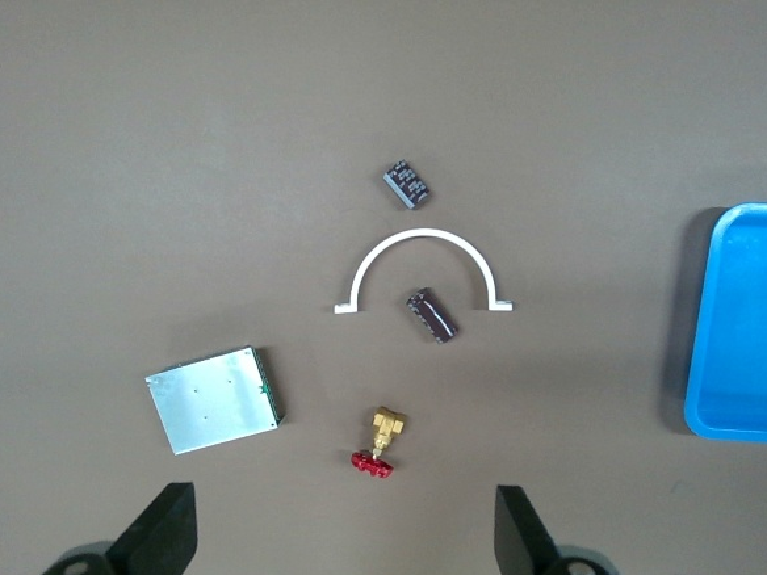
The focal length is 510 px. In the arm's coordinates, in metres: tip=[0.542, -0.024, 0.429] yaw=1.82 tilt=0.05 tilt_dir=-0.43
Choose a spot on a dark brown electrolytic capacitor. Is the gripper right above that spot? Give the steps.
Dark brown electrolytic capacitor: pixel (423, 302)
Going straight down, the gripper lands at: (381, 325)
Gap right in the picture ≈ 0.049 m
Gap up in the picture ≈ 0.029 m
Picture right, in the arm's axes = (cos(yaw), sin(yaw)) = (cos(1.82), sin(1.82)) = (-0.247, 0.969)
Picture up, in the arm's axes = (-sin(yaw), cos(yaw)) = (-0.969, -0.247)
Move = gap right × picture right + gap up × picture up = 0.049 × (-0.247, 0.969) + 0.029 × (-0.969, -0.247) = (-0.040, 0.040) m
Target = tip + move = (0.542, -0.024) + (-0.040, 0.040) = (0.502, 0.016) m
Distance to move = √((-0.040)² + 0.040²) = 0.057 m
Lined up (within 0.02 m)? 0.057 ≥ 0.02, so no
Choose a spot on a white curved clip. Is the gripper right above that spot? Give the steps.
White curved clip: pixel (423, 233)
Going straight down, the gripper lands at: (381, 325)
Gap right in the picture ≈ 0.048 m
Gap up in the picture ≈ 0.105 m
Picture right, in the arm's axes = (cos(yaw), sin(yaw)) = (cos(1.82), sin(1.82)) = (-0.247, 0.969)
Picture up, in the arm's axes = (-sin(yaw), cos(yaw)) = (-0.969, -0.247)
Move = gap right × picture right + gap up × picture up = 0.048 × (-0.247, 0.969) + 0.105 × (-0.969, -0.247) = (-0.114, 0.021) m
Target = tip + move = (0.542, -0.024) + (-0.114, 0.021) = (0.428, -0.003) m
Distance to move = √((-0.114)² + 0.021²) = 0.116 m
Lined up (within 0.02 m)? 0.116 ≥ 0.02, so no
